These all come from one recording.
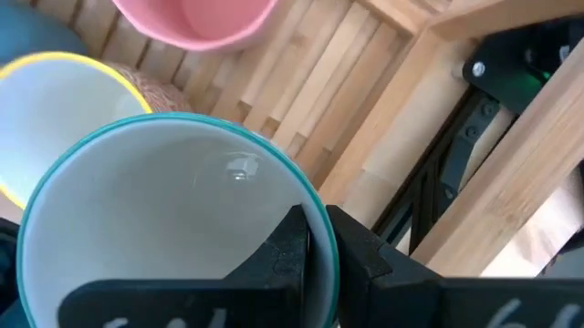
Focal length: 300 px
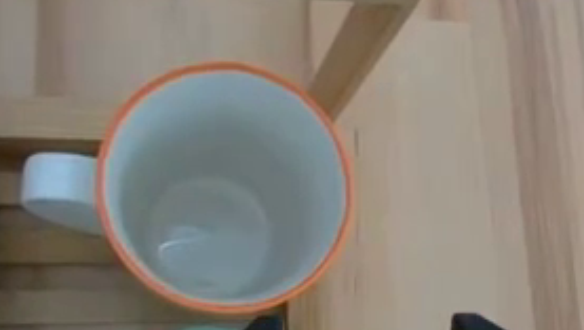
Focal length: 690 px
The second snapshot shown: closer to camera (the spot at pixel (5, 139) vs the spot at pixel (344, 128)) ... The spot at pixel (5, 139).
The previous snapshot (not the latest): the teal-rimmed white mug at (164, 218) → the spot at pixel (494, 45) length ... 25.4 centimeters.
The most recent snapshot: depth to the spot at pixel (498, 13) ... 40.2 centimeters.
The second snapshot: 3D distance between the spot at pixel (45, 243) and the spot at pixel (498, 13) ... 27.7 centimeters.
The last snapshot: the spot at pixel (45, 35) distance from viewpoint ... 34.7 centimeters.
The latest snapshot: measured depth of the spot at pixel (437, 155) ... 37.0 centimeters.
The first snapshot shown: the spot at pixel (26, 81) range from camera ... 12.9 centimeters.
